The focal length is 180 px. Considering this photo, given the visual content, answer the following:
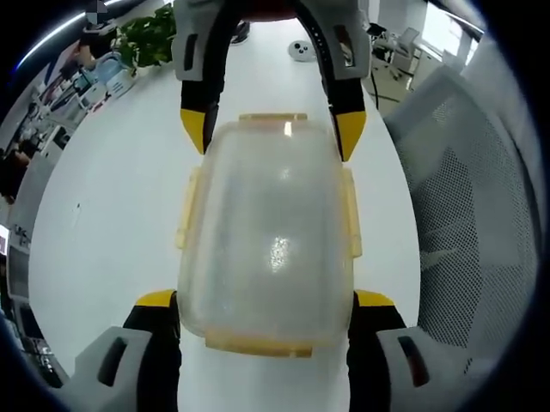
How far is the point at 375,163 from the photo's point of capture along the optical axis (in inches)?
8.25

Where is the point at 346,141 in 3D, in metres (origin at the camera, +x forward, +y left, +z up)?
(0.117, -0.054, 0.048)

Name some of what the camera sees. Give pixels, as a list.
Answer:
- potted plant (150, 39)
- grey mesh chair (464, 215)
- clear plastic food container (266, 232)
- white table (112, 223)

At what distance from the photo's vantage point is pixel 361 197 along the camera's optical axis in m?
0.191

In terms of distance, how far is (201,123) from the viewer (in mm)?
117

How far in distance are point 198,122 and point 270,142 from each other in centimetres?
6.9

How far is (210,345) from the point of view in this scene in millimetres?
93

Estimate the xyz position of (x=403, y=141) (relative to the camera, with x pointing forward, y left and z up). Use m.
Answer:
(0.231, -0.221, 0.112)

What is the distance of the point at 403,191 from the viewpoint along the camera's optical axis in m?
0.191

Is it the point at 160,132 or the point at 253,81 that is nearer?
the point at 160,132

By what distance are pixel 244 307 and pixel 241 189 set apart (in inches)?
3.54

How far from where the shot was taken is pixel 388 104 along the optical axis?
1442 millimetres

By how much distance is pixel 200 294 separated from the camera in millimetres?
113

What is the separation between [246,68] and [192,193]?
38.9 cm

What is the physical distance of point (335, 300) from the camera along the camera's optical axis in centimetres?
10.3

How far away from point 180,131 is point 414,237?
0.372m

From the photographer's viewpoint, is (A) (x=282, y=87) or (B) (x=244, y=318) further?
(A) (x=282, y=87)

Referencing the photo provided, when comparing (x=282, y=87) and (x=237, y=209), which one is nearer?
(x=237, y=209)
